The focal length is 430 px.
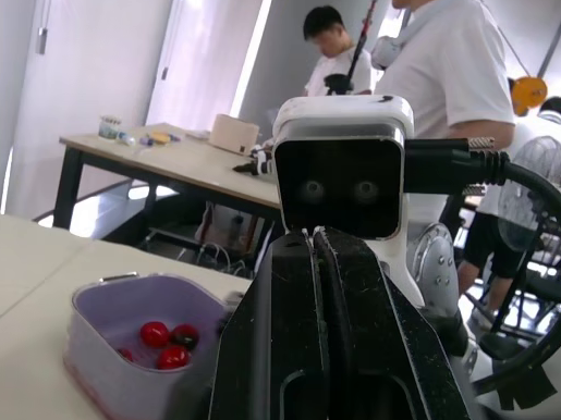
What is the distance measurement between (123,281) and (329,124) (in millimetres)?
372

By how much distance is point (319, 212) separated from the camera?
15.5 centimetres

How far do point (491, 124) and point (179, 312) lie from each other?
0.730 metres

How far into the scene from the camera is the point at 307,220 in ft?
0.519

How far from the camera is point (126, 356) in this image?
0.428 meters

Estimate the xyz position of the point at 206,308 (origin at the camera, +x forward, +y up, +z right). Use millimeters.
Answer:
(474, -110, -83)

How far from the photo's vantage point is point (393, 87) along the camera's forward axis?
0.942 metres

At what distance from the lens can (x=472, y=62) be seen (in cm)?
89.0

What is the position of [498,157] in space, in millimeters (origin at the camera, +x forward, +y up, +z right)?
(138, 17, 70)

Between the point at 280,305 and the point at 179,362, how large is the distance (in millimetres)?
384

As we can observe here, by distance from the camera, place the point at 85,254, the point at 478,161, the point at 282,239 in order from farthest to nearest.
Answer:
1. the point at 85,254
2. the point at 478,161
3. the point at 282,239

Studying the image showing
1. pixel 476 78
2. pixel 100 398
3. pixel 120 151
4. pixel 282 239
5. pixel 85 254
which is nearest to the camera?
pixel 282 239

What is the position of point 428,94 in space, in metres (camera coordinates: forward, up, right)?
(0.926, 0.251, 0.319)

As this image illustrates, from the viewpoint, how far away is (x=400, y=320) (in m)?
0.065

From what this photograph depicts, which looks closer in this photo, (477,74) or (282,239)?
(282,239)

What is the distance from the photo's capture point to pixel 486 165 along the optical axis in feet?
0.452

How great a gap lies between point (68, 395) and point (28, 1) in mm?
1203

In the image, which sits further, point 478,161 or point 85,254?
point 85,254

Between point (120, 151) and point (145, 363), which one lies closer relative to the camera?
point (145, 363)

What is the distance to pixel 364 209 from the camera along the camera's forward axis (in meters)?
0.150

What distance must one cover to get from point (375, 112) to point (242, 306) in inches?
3.55

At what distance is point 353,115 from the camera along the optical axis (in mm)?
139

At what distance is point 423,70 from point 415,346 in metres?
0.961
